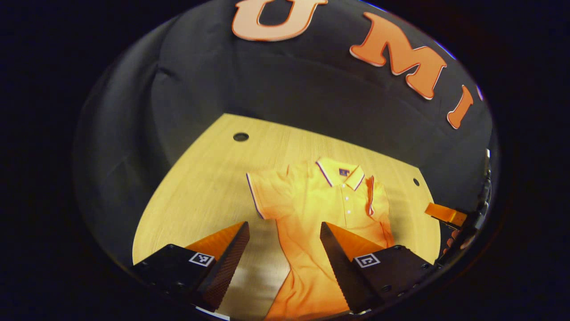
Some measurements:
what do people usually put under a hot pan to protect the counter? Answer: a trivet or pot holder
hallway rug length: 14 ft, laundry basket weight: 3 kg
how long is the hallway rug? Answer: the hallway rug is 14 ft long.
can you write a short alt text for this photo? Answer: a fisheye view of a two-fingered gripper over a polo shirt on a wooden table, with big letters on a dark backdrop behind it.
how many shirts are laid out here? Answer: there's just one shirt.
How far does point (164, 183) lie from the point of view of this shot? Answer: 29cm.
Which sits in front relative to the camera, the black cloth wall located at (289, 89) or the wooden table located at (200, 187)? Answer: The wooden table is closest.
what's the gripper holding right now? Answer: nothing, its fingers are open
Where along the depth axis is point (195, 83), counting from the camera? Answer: Maybe 41cm.
